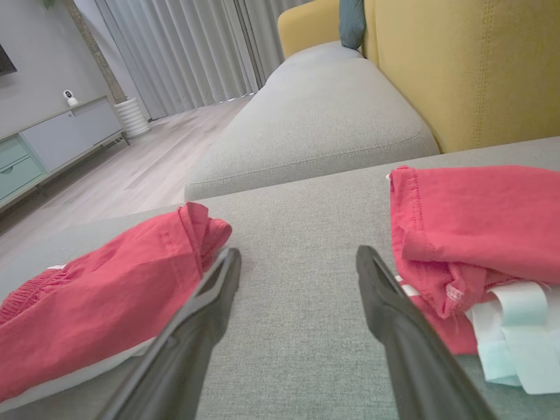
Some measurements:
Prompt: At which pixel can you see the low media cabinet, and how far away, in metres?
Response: [9, 157], 1.95 m

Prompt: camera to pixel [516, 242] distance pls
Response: 0.16 m.

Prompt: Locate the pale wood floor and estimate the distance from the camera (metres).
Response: [154, 170], 2.06 m

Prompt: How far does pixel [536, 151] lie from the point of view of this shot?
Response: 0.32 m.

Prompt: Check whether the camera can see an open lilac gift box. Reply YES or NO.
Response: NO.

